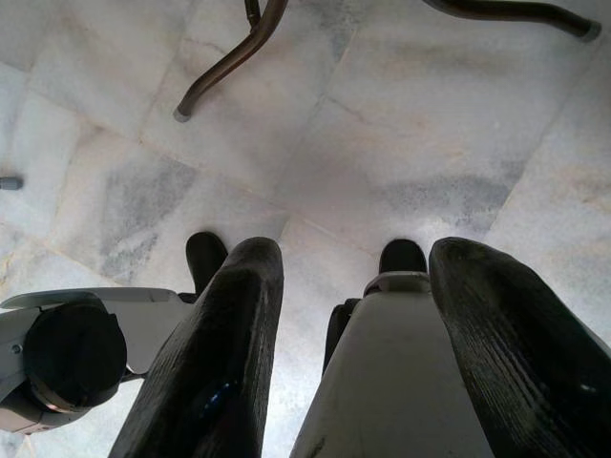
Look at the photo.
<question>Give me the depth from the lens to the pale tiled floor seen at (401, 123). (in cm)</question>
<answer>The depth is 60.4 centimeters.</answer>
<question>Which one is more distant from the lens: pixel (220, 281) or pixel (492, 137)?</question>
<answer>It's pixel (492, 137).</answer>
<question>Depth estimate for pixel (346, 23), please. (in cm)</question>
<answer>It's 62.3 centimeters away.</answer>
